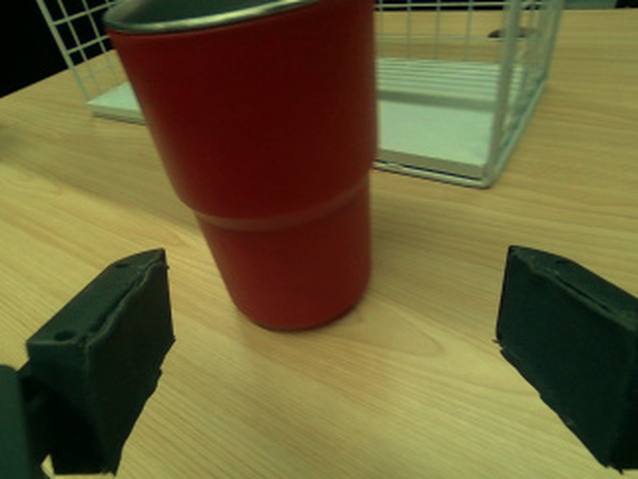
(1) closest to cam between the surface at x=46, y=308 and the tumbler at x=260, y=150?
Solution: tumbler at x=260, y=150
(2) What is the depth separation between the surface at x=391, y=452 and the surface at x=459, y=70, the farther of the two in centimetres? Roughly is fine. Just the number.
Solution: 23
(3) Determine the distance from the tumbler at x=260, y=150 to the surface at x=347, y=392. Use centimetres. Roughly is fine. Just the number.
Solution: 10
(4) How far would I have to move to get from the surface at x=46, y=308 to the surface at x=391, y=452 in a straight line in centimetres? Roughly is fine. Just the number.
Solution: 19
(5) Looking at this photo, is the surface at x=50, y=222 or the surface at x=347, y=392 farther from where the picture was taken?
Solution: surface at x=50, y=222
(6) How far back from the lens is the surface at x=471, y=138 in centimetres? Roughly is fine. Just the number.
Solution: 29
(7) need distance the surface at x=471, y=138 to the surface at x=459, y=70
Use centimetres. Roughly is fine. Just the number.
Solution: 12
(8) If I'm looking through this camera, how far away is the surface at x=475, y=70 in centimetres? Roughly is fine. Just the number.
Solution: 38
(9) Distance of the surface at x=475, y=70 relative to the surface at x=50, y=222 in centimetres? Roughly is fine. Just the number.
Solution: 36
